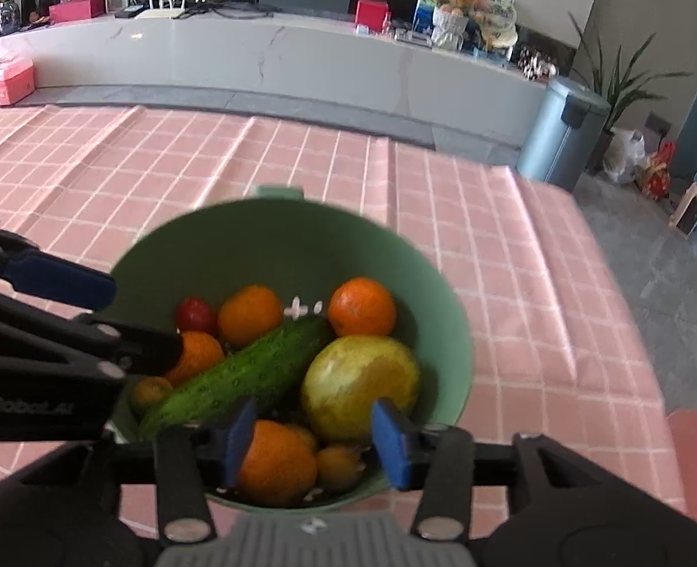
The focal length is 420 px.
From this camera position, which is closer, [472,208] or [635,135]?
[472,208]

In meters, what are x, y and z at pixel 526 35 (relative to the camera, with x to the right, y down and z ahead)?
(0.794, -1.081, 1.539)

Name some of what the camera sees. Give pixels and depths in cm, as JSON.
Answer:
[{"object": "long grey counter", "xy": [264, 55], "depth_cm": 148.7}, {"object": "cucumber", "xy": [245, 376], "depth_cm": 20.6}]

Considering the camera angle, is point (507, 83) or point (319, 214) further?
point (507, 83)

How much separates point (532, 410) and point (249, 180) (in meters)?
0.338

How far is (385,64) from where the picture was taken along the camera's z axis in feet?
4.890

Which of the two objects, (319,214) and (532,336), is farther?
(532,336)

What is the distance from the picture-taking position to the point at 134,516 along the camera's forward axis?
0.618 ft

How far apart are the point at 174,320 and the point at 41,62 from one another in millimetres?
2061

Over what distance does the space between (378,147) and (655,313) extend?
1111 mm

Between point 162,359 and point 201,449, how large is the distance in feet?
0.179

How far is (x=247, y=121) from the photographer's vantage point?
51.9cm

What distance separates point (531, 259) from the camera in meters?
0.414

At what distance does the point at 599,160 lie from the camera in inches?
66.83

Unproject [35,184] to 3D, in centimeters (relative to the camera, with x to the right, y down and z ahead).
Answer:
(-33.9, -11.4, 37.1)

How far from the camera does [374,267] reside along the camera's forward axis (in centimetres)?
27.8

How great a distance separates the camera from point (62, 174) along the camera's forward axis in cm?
38.4

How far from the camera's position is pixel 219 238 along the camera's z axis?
267mm
